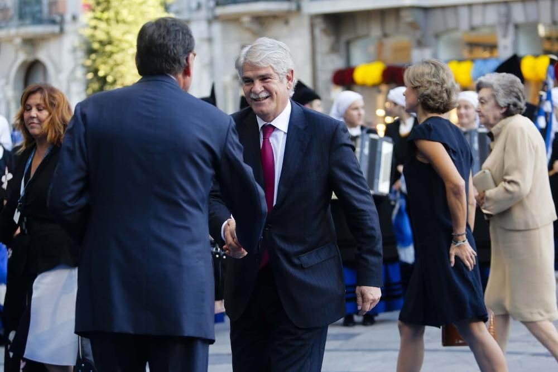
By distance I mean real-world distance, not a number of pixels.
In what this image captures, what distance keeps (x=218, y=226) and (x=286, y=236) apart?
300mm

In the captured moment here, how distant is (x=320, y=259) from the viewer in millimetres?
8148

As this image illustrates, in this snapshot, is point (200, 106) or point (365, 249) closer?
point (200, 106)

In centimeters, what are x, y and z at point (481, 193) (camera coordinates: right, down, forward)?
(120, 4, 1168)

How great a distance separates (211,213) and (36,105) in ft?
8.18

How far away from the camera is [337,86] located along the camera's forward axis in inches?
1972

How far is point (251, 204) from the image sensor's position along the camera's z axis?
284 inches

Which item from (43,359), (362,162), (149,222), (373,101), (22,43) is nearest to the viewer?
(149,222)

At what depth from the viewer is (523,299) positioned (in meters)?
11.4

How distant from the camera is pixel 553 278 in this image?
11.5 meters

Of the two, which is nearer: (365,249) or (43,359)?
(365,249)

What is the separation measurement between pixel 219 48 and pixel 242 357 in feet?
150

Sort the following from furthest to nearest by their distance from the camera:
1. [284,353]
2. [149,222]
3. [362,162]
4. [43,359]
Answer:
[362,162] > [43,359] > [284,353] > [149,222]

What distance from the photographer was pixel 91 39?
5297 cm

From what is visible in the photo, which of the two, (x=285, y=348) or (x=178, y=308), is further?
(x=285, y=348)

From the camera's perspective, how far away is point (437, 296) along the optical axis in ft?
32.9

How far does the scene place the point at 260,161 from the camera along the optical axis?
823 centimetres

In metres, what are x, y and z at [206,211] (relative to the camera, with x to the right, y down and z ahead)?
(-0.25, 0.09, 6.96)

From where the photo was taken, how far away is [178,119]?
679cm

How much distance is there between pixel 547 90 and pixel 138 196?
11038mm

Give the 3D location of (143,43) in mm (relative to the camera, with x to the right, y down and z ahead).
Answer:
(-472, -496, 6886)

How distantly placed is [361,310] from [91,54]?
152ft

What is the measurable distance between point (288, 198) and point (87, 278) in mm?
1483
